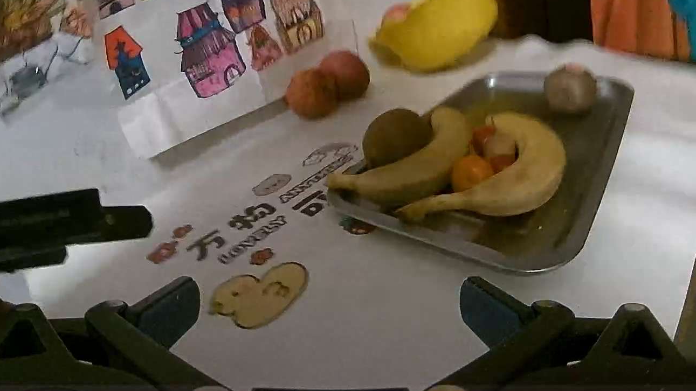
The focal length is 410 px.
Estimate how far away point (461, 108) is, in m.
0.43
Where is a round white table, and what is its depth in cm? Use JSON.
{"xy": [649, 243], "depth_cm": 19.4}
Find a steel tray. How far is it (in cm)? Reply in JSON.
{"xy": [590, 184], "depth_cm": 24.4}
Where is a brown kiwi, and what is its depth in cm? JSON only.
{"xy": [395, 135], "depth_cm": 31.5}
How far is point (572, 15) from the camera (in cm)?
70.5
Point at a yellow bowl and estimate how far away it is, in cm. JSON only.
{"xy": [439, 25], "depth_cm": 48.0}
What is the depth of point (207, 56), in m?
0.46
